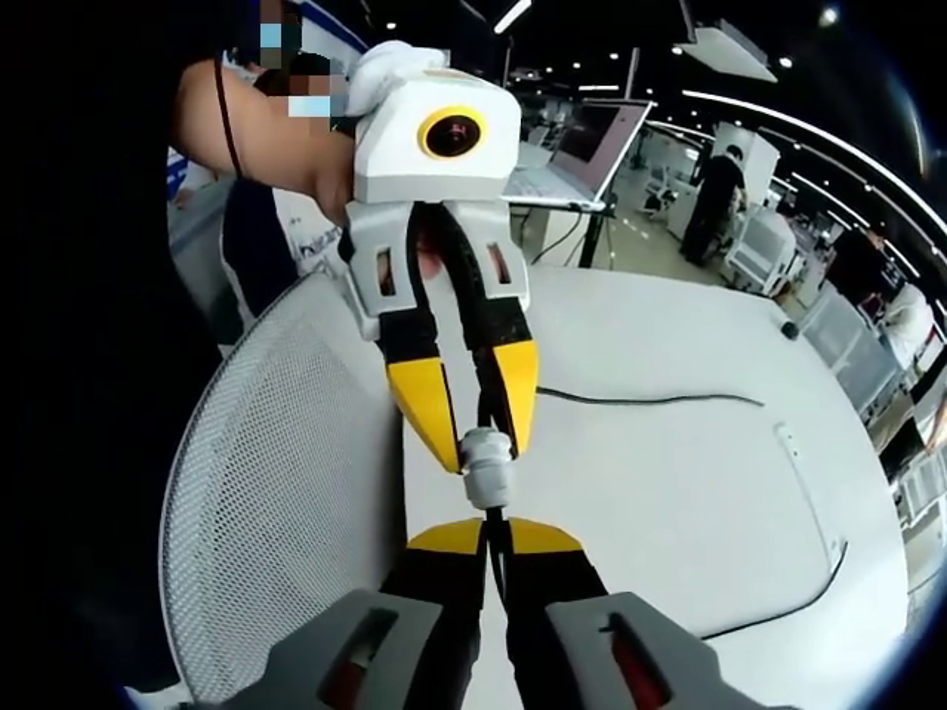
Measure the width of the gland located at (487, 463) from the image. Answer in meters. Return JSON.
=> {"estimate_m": 0.019}
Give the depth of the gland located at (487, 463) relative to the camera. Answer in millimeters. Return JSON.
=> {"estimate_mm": 112}
